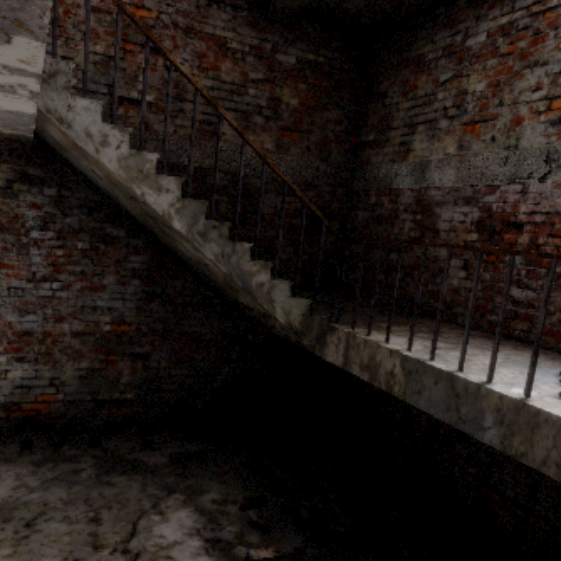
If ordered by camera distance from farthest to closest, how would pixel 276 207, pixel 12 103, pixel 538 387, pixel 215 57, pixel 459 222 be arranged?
pixel 276 207, pixel 215 57, pixel 459 222, pixel 12 103, pixel 538 387

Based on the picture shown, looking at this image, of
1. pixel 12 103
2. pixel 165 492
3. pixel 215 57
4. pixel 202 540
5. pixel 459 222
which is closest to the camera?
pixel 12 103

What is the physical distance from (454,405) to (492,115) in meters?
3.25

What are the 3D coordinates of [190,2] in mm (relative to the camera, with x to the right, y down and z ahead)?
(-1023, -3077, 6267)

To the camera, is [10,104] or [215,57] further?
[215,57]

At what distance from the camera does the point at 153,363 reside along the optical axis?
21.6 feet

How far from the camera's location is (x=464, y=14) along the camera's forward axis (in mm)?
5834

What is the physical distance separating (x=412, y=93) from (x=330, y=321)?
3190mm

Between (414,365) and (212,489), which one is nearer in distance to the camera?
(414,365)

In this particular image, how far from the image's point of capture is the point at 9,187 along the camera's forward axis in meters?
5.68

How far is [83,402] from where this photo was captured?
20.5 ft

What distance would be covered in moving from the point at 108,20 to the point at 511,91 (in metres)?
4.16

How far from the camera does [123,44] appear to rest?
19.7ft

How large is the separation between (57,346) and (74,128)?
320 centimetres

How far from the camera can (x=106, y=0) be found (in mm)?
5890

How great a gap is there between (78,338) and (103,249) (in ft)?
3.54

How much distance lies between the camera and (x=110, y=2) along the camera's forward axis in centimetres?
591

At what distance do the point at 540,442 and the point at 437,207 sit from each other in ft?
11.7

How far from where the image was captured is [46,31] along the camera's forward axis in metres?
2.07

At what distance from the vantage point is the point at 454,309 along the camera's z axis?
560 cm

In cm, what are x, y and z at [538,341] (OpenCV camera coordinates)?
(139, 34, 294)

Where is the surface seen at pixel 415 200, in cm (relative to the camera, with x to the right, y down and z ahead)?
(153, -88, 629)

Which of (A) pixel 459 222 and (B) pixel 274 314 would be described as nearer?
(B) pixel 274 314
